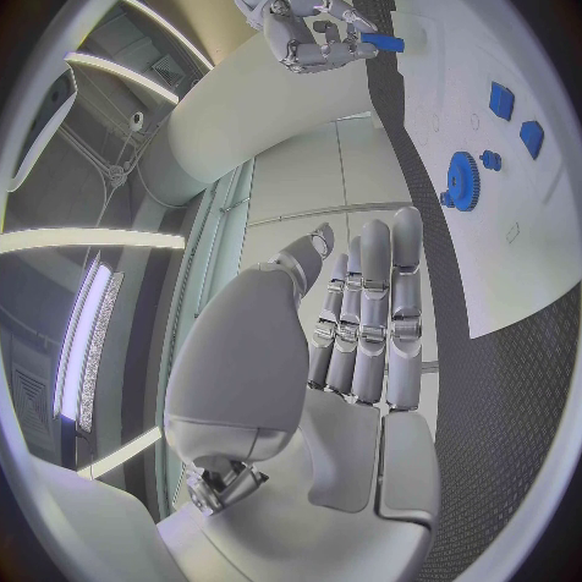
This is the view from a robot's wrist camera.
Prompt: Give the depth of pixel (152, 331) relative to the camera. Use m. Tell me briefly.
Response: 1.39 metres from the camera.

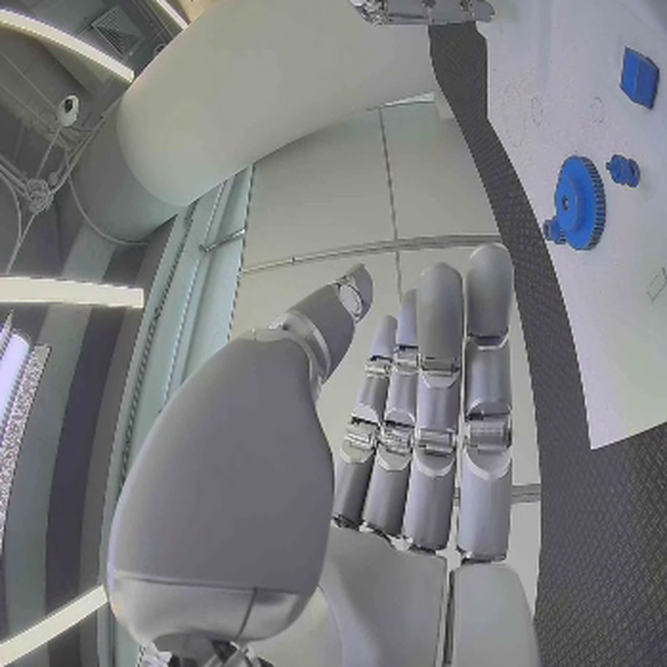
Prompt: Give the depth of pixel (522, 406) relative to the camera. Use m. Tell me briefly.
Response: 0.81 metres from the camera.

